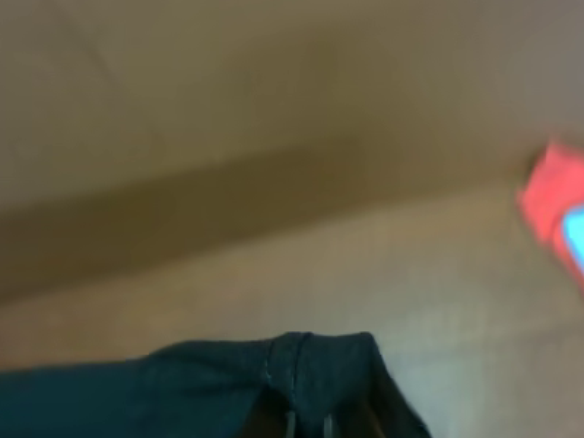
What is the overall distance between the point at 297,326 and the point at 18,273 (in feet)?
1.054

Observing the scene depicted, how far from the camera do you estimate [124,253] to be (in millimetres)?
536

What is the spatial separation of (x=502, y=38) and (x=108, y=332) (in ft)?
1.623

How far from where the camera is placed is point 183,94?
13.49 inches

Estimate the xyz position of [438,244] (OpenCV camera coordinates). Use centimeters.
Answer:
(15.5, 2.7, 49.5)

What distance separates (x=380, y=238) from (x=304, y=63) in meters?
0.239

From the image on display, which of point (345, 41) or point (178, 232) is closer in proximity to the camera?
point (345, 41)

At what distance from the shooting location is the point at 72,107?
1.107 ft

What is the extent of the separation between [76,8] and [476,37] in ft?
0.867

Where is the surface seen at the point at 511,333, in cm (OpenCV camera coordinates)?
(20.7, 10.8, 43.6)

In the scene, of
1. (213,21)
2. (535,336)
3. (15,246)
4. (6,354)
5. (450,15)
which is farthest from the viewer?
(6,354)

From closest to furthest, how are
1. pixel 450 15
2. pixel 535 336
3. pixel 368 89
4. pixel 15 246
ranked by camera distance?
1. pixel 450 15
2. pixel 368 89
3. pixel 535 336
4. pixel 15 246

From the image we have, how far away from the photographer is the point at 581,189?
1.537 feet

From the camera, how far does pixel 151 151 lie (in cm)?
39.2

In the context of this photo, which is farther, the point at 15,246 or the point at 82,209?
the point at 15,246

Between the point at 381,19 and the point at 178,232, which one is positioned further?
the point at 178,232

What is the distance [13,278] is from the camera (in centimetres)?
55.1

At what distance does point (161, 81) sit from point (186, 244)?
9.71 inches

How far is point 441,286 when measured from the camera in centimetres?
47.3

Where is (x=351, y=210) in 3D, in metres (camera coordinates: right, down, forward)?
(0.067, -0.009, 0.530)

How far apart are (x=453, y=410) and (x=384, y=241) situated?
180mm

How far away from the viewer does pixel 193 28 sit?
296 mm

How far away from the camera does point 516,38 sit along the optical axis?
34.4 centimetres
